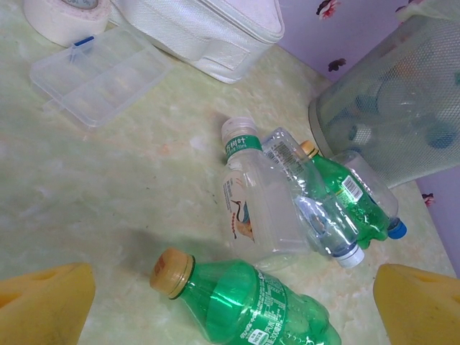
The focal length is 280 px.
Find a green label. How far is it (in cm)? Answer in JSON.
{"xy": [240, 143], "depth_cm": 29.5}
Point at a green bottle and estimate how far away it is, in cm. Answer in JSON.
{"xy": [371, 221], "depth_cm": 36.0}
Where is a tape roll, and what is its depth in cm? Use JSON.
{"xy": [66, 21], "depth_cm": 24.0}
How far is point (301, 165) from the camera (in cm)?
31.7
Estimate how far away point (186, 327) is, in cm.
21.6
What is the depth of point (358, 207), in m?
0.353
